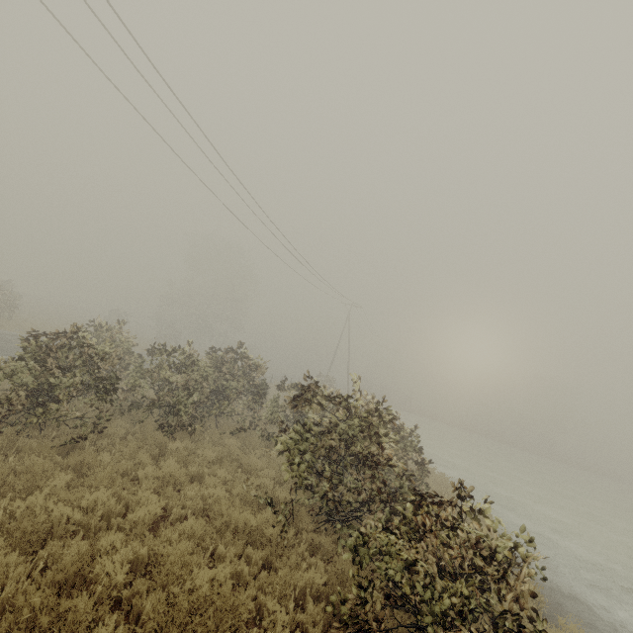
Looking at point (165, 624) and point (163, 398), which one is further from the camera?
point (163, 398)

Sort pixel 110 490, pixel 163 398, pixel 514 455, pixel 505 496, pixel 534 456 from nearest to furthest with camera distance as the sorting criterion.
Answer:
pixel 110 490 < pixel 163 398 < pixel 505 496 < pixel 514 455 < pixel 534 456

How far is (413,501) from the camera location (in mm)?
5398

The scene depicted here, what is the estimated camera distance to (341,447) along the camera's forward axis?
7.55 m

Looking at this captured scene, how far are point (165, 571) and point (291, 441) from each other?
9.45ft

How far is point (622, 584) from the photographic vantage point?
11031 millimetres

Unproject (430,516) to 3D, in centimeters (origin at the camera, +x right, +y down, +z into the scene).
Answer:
(183, 321, 507)

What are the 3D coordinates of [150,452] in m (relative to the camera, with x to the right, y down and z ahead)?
(-4.80, 3.94, 9.18)

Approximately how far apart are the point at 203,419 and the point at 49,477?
21.9 ft

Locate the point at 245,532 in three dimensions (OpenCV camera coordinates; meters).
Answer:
(-1.48, 4.52, 6.62)

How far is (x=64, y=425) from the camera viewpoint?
8.82m

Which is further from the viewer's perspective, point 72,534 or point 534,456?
point 534,456

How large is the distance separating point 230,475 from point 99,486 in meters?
3.43

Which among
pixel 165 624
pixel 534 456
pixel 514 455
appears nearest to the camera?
pixel 165 624

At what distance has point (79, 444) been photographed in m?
8.36

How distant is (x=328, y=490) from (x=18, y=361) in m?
7.71

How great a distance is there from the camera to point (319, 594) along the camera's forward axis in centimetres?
575

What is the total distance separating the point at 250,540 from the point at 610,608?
34.6 ft

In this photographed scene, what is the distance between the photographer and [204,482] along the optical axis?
852 cm

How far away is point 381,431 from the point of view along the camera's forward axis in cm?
770

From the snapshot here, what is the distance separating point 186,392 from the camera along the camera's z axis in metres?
11.1

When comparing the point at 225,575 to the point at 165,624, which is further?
the point at 225,575
